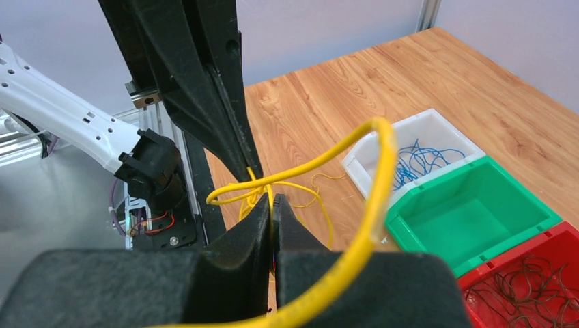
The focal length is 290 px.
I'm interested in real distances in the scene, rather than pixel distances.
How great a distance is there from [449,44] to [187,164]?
0.713 m

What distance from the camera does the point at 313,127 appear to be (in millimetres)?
621

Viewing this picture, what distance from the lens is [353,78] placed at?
708mm

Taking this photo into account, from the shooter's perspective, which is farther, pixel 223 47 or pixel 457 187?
pixel 457 187

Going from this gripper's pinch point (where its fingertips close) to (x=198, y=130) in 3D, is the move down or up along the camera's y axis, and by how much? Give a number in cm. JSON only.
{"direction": "up", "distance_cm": 4.1}

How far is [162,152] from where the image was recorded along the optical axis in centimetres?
43.5

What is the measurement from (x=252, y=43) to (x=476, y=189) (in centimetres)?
55.9

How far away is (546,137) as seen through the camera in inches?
21.32

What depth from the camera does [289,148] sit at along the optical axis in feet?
1.934

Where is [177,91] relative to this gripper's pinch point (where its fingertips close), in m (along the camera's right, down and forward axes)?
(-0.063, -0.064, 0.036)

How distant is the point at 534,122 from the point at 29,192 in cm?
101.7

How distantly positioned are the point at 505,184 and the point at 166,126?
65.0cm

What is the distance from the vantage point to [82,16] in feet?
1.797

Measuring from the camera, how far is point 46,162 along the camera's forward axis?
63.6 centimetres

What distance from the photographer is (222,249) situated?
0.255 feet

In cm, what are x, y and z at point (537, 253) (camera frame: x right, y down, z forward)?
(34.1, 12.4, 39.5)

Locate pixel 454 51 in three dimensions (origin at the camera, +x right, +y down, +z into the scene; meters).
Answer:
(0.424, -0.279, 0.735)

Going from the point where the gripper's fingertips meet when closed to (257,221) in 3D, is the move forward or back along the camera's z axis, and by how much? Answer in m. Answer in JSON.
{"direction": "back", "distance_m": 0.047}

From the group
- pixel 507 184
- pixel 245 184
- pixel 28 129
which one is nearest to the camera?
pixel 245 184

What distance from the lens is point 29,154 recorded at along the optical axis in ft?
2.158

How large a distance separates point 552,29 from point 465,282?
0.547 meters

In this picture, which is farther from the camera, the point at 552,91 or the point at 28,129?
the point at 28,129

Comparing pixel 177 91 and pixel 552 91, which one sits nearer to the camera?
pixel 177 91

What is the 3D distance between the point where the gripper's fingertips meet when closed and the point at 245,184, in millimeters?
37

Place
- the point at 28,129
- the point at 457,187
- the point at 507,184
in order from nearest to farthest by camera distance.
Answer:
the point at 507,184, the point at 457,187, the point at 28,129

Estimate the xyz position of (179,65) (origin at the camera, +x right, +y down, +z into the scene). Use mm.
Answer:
(-55, -49, 148)

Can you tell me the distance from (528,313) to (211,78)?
47.0 centimetres
